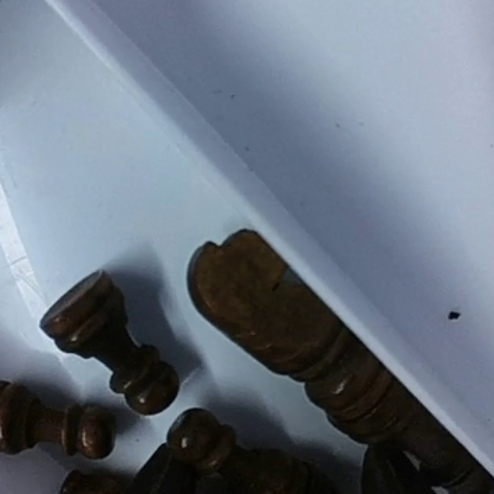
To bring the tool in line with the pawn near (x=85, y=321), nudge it left.
